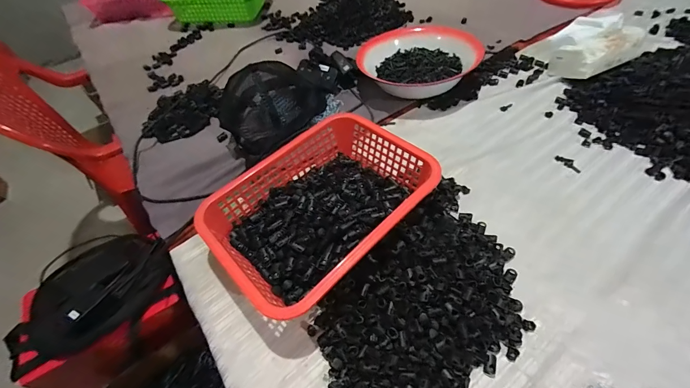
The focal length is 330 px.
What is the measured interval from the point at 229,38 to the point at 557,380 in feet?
3.290

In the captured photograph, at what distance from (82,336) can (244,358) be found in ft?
1.378

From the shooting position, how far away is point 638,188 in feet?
1.665

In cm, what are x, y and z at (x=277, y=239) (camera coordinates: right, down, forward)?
(-9.5, 6.4, 46.1)

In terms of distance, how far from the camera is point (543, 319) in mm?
398

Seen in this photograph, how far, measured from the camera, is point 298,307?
0.347 metres

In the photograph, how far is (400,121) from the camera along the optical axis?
64.2 centimetres

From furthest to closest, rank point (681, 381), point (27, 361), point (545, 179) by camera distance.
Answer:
point (27, 361) → point (545, 179) → point (681, 381)

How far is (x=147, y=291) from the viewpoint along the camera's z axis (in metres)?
0.665

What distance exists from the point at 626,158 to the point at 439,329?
0.456 meters

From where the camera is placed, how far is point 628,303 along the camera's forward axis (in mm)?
398

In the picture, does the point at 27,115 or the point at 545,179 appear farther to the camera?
the point at 27,115

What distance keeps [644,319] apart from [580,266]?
0.082 metres

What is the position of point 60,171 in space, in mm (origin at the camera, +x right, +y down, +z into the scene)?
(-1011, -81, 1159)

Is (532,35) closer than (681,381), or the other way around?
(681,381)

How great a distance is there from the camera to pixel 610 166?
537mm

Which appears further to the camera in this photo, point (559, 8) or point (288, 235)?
point (559, 8)

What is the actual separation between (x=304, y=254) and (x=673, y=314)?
452 mm

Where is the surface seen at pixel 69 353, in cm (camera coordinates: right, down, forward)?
(-50.9, 29.4, 60.2)

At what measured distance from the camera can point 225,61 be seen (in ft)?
2.716

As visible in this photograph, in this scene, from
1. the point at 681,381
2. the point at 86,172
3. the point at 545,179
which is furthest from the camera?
the point at 86,172

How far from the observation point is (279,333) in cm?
40.9

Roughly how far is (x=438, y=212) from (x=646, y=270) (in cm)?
27.0
